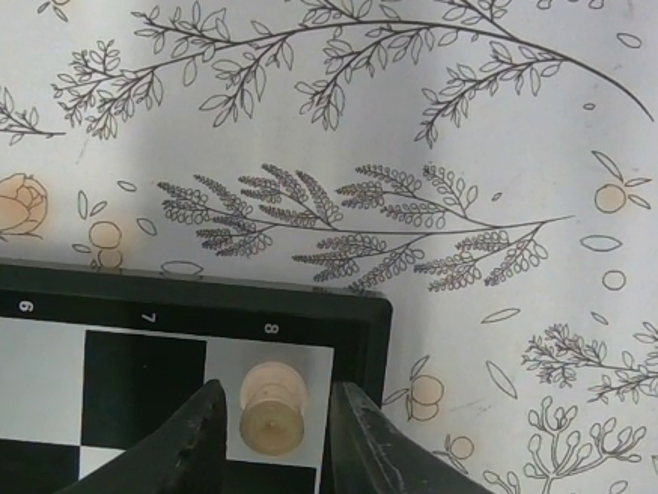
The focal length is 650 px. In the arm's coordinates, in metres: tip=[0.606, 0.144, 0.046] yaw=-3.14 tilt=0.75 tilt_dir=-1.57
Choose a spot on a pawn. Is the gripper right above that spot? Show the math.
Pawn: pixel (274, 390)
Going straight down, the gripper lands at: (279, 394)
Gap right in the picture ≈ -0.001 m
Gap up in the picture ≈ 0.001 m
Picture right, in the arm's axes = (cos(yaw), sin(yaw)) = (cos(-3.14), sin(-3.14)) = (-1.000, -0.002)
Picture up, in the arm's axes = (-sin(yaw), cos(yaw)) = (0.002, -1.000)
Move = gap right × picture right + gap up × picture up = -0.001 × (-1.000, -0.002) + 0.001 × (0.002, -1.000) = (0.001, -0.001) m
New position = tip + move = (0.606, 0.144) + (0.001, -0.001) = (0.607, 0.143) m
Distance to move = √(0.001² + (-0.001)²) = 0.001 m
Lined up (within 0.02 m)? 0.001 < 0.02, so yes
